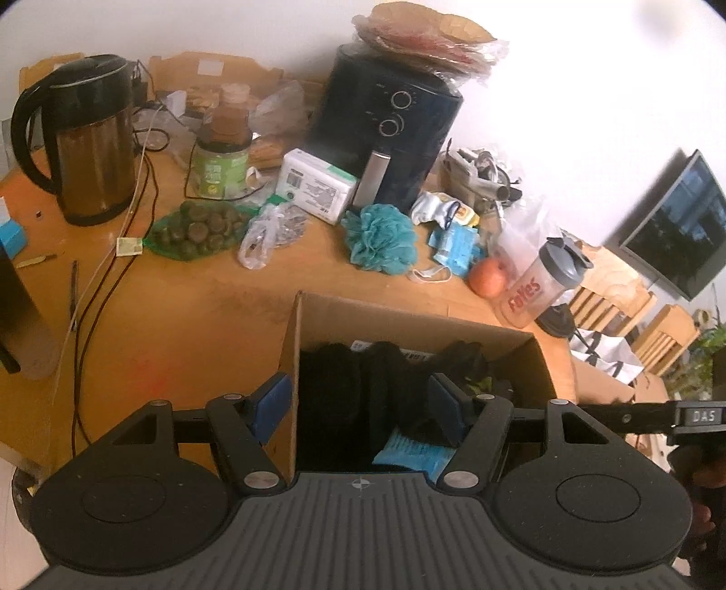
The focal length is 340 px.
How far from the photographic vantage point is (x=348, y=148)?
543 millimetres

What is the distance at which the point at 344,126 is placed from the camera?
520mm

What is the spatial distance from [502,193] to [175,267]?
0.593 metres

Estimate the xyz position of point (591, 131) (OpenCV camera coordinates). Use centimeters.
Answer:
(74.7, -54.7, 78.9)

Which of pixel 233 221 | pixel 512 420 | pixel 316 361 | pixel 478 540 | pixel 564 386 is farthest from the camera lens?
pixel 564 386

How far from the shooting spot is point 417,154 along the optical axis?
0.560 m

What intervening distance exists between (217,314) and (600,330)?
1.013 m

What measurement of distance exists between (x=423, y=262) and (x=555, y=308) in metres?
0.323

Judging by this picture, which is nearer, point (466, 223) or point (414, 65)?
point (414, 65)

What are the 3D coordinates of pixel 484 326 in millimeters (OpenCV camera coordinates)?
(124, 24, 316)

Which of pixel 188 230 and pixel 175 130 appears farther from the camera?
pixel 175 130

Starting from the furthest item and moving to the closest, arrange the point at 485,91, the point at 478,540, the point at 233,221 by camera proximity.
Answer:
the point at 485,91 > the point at 233,221 > the point at 478,540

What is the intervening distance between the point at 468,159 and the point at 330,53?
1.500ft

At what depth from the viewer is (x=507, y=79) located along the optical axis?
2.376 ft

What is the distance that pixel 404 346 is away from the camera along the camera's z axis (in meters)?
0.325

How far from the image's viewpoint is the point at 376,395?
27.6 centimetres

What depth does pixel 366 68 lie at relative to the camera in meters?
0.441

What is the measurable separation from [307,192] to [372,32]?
299 millimetres

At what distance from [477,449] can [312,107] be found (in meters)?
0.830

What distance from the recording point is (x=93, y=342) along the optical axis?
0.326m

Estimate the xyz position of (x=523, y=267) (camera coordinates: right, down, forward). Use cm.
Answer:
(32.0, -6.6, 59.8)

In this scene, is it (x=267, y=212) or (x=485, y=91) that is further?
(x=485, y=91)

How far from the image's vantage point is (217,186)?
514mm
